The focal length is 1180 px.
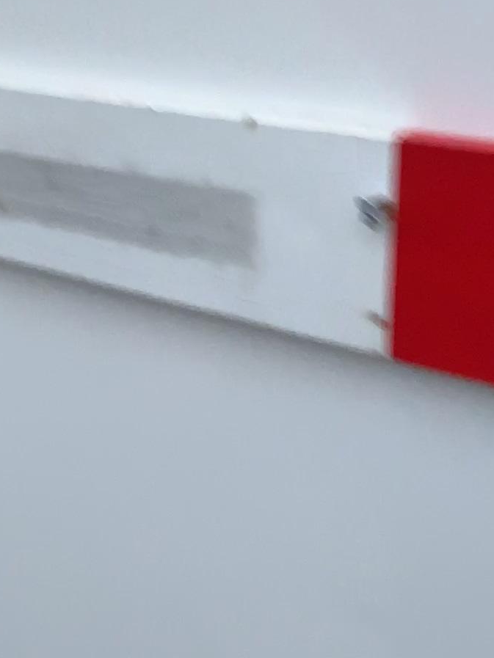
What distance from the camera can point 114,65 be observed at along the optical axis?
2.75ft

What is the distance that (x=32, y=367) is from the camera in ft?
3.28

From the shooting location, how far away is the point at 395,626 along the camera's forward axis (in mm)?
863

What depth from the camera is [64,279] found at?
3.04 ft

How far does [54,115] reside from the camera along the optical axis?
86cm

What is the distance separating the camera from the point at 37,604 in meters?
1.11

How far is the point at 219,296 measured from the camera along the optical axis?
2.70ft

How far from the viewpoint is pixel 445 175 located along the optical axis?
2.28 feet

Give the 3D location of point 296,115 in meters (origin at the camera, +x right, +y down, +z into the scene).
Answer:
(0.03, -0.14, 0.76)

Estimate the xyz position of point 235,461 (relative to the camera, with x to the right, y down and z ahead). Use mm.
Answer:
(-9, 101, 900)

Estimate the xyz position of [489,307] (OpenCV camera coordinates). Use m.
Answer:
(0.14, -0.01, 0.71)

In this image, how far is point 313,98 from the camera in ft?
2.46
